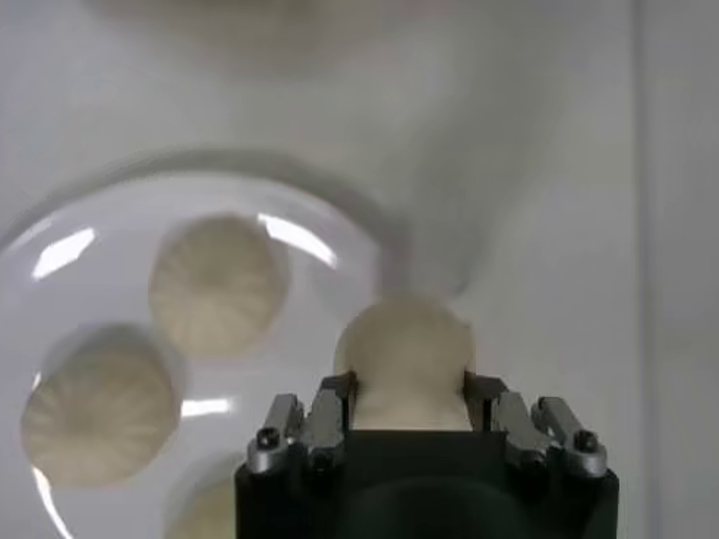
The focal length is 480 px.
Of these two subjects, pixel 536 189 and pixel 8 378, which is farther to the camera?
pixel 536 189

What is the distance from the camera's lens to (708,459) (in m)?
0.333

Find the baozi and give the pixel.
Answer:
(401, 359)

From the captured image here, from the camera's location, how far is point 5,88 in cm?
37.3

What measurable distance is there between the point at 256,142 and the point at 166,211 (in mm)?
89

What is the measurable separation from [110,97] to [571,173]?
0.385m

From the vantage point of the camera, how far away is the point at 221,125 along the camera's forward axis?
15.38 inches

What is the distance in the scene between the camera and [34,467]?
1.141ft

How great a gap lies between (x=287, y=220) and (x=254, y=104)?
3.90 inches

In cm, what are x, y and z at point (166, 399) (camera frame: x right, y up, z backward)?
(-14.3, -9.6, -36.4)

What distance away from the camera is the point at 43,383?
1.149 feet

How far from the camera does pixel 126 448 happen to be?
0.354 m

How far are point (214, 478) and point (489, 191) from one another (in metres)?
0.323

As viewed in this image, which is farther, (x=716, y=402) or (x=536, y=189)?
(x=536, y=189)

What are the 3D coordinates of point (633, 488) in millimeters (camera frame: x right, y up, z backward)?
(204, -163, -342)

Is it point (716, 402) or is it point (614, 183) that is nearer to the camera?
point (716, 402)

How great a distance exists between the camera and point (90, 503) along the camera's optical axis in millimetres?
353

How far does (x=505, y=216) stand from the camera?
16.51 inches
